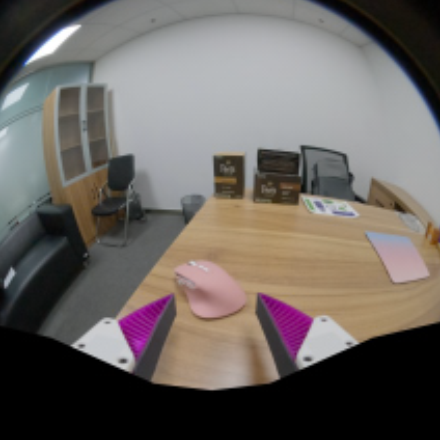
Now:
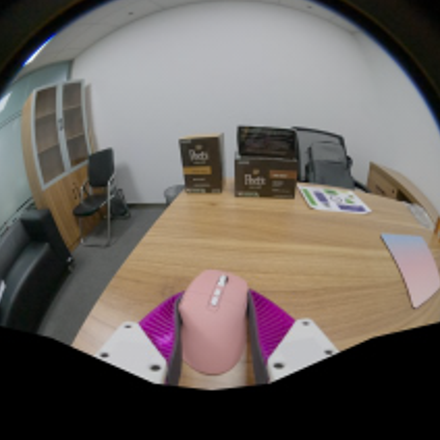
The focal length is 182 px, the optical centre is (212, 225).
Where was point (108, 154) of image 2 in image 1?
[130, 160]
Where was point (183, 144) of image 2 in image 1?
[216, 159]
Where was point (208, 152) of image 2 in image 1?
[235, 167]
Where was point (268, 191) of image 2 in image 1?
[279, 199]
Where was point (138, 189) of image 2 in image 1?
[155, 196]
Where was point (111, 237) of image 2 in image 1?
[127, 238]
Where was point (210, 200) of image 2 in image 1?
[235, 203]
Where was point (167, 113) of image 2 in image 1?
[187, 126]
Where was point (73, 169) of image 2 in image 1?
[94, 170]
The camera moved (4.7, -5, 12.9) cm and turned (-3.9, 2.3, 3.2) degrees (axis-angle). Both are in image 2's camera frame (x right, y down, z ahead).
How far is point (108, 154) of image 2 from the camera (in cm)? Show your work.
Match in image 1: (130, 160)
Lens distortion: too large to triangulate
Depth by eye: about 148.3 cm
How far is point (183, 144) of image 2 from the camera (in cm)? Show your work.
Match in image 1: (216, 159)
Lens distortion: too large to triangulate
Depth by eye: about 39.5 cm
